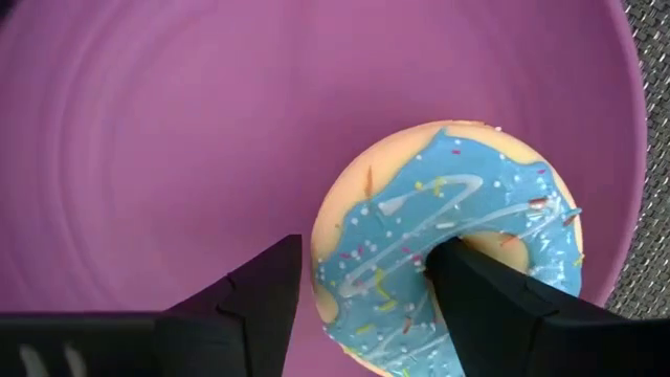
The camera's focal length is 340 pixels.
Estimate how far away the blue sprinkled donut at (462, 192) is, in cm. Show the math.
Physical span ≈ 7.2 cm
Opposite edges: (324, 326), (551, 167)
Span in pixels = √((551 − 324)² + (326 − 167)²) = 277 px
Distance from the camera = focal length × physical span ÷ span in pixels = 340 × 7.2 ÷ 277 = 8.8 cm
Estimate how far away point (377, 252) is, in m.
0.087
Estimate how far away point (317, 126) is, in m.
0.109
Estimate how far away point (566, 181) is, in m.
0.107
